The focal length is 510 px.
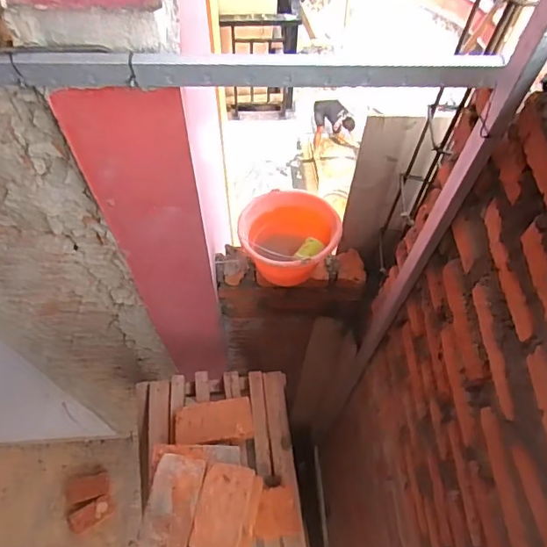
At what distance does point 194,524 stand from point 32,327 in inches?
32.18

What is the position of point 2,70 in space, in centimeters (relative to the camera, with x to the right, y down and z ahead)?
(-35.2, -26.4, 67.1)

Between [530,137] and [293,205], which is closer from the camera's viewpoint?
[530,137]

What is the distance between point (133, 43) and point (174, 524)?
937 millimetres

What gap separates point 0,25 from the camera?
65.3cm

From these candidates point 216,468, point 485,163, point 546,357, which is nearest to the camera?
point 546,357

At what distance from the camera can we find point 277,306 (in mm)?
1672

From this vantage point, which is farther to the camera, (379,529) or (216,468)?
(379,529)

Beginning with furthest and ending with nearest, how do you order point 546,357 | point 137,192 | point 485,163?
point 137,192
point 485,163
point 546,357

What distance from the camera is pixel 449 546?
921 mm

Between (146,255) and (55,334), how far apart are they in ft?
2.298

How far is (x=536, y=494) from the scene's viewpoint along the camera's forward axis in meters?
0.609

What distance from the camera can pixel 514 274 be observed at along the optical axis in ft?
2.087

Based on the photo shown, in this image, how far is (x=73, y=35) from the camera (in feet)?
2.182

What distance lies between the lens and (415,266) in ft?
3.154

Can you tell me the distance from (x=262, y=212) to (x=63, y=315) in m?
0.652

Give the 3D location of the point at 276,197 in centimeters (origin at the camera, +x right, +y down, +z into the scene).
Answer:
(0.7, -20.3, 136.2)

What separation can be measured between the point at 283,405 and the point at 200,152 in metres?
1.320

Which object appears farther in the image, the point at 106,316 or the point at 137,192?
the point at 106,316

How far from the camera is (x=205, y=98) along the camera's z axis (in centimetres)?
216.8

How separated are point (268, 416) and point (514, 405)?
0.882m

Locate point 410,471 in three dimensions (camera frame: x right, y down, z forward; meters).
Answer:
(0.309, 0.446, 1.149)

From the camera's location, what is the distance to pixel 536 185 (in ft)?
1.895
